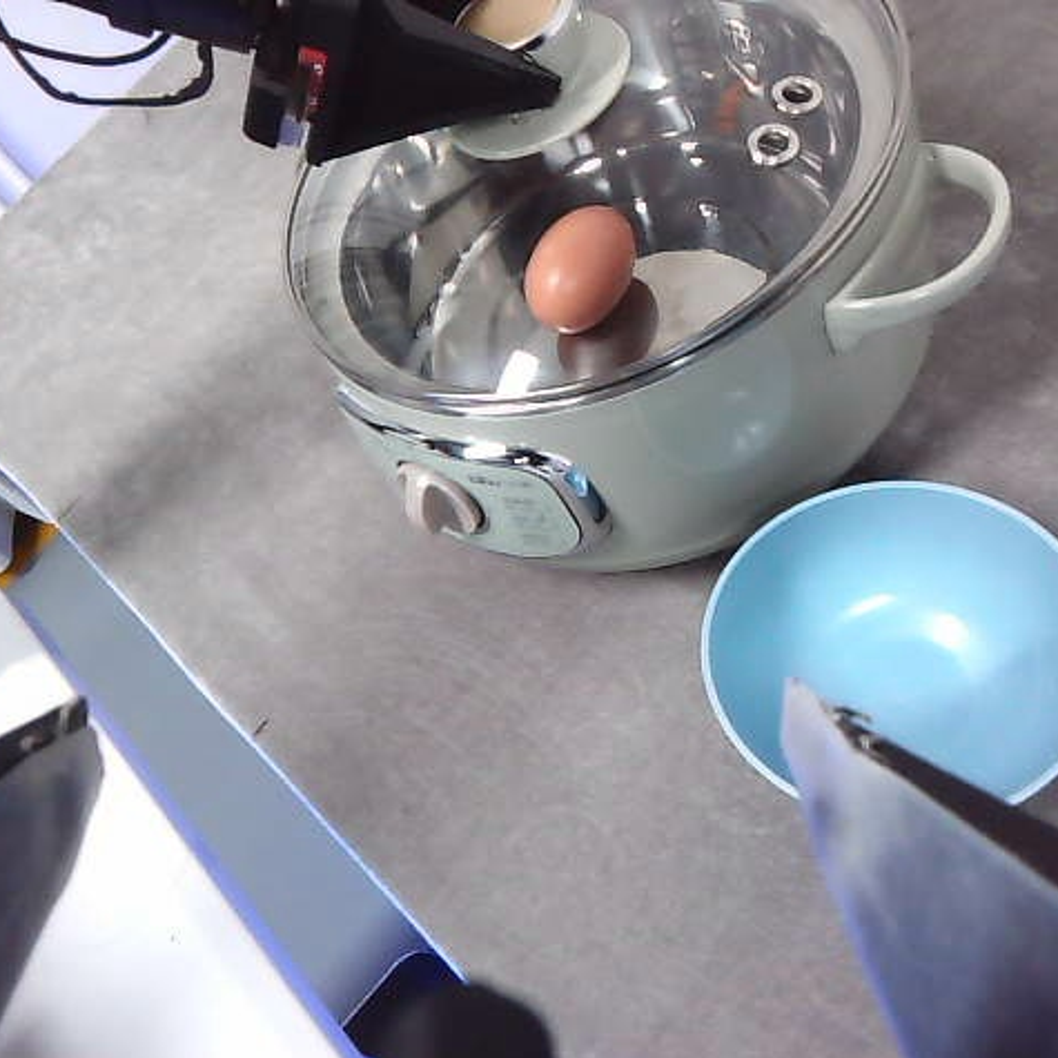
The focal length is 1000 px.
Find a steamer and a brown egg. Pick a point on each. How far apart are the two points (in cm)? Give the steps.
Steamer: at (655, 437), depth ≈ 33.5 cm
Brown egg: at (580, 270), depth ≈ 41.9 cm
Difference across the image ≈ 7.9 cm
Depth difference = 41.9 - 33.5 = 8.4 cm
Distance = sqrt(difference across the image^2 + depth difference^2) = sqrt(7.9^2 + 8.4^2) = 11.5 cm
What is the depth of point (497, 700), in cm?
43.3
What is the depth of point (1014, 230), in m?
0.444
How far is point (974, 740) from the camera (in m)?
0.341
